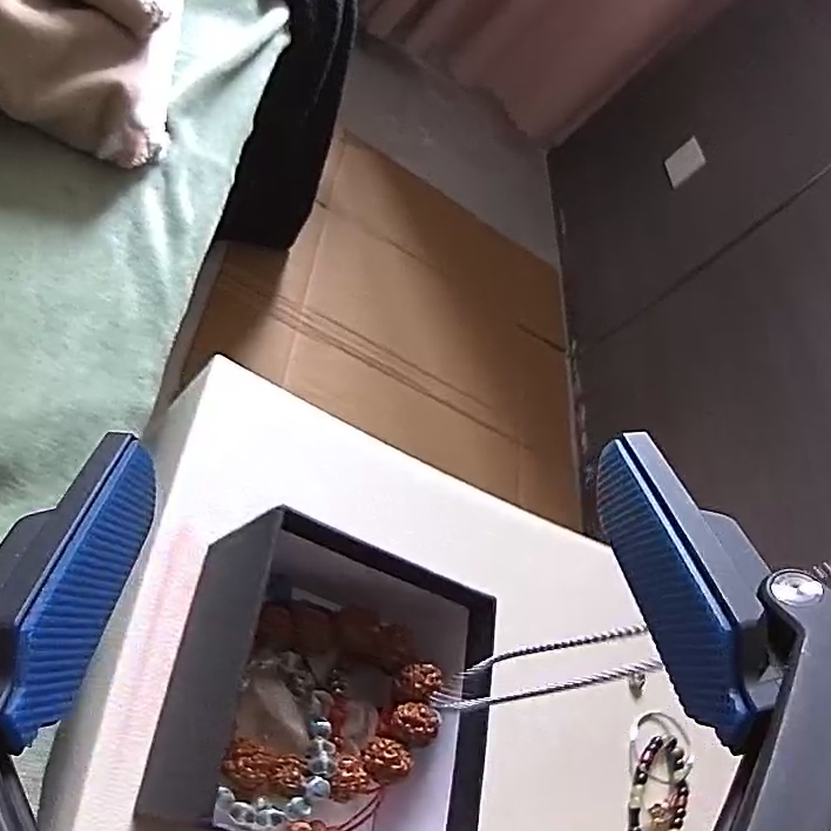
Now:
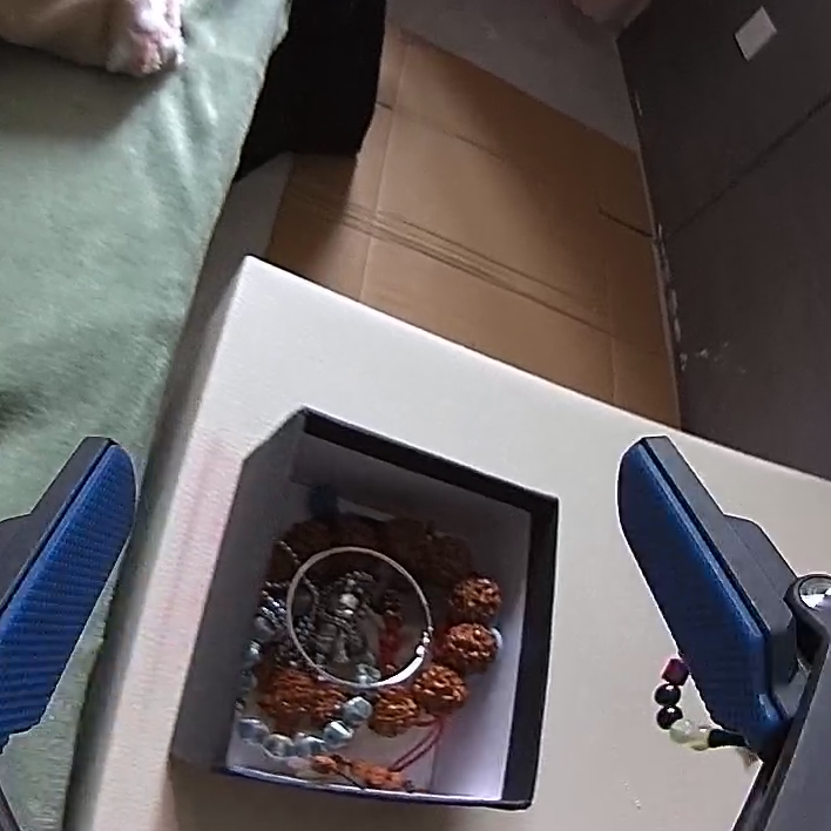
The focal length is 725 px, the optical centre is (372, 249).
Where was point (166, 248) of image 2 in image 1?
[142, 338]
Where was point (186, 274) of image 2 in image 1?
[158, 364]
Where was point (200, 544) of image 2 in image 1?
[167, 620]
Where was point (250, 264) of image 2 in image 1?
[218, 361]
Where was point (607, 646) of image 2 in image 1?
[536, 730]
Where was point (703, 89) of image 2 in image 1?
[628, 212]
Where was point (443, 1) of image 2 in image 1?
[383, 104]
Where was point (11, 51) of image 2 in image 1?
[8, 124]
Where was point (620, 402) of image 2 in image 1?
[528, 508]
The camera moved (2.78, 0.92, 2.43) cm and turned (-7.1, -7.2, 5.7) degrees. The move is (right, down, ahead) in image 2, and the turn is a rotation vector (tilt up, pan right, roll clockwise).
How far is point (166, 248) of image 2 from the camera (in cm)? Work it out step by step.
Match in image 1: (142, 338)
Lens distortion: too large to triangulate
Estimated depth ≈ 30.2 cm
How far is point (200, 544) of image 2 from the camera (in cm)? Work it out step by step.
Match in image 1: (167, 620)
Lens distortion: too large to triangulate
Estimated depth ≈ 23.3 cm
